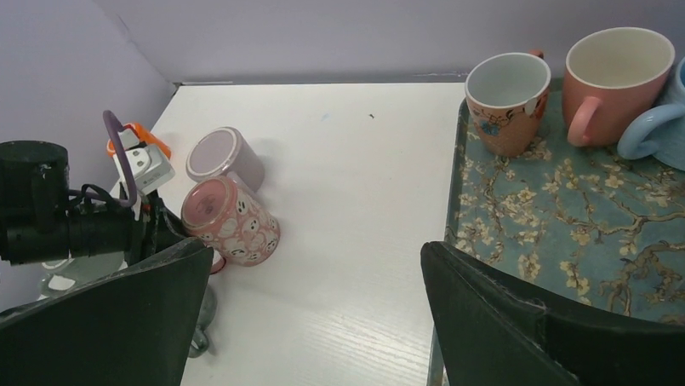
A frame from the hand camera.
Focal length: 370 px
- If the grey-blue mug at pixel [653, 136] is tapped gently on its left side as the camera sees it, so it shifts a bit, are the pink ghost-print mug at pixel [225, 217] and the grey-blue mug at pixel [653, 136] further apart or closer together afterwards?
= further apart
- In a Cartesian frame with y pointing up over the image, would subtracting the y of the pink ghost-print mug at pixel [225, 217] from the y of the grey-blue mug at pixel [653, 136] give a positive or negative number?
= positive
- If you scanned the image starting at its right edge, which would you reach last, the grey-blue mug at pixel [653, 136] or the pink ghost-print mug at pixel [225, 217]?
= the pink ghost-print mug
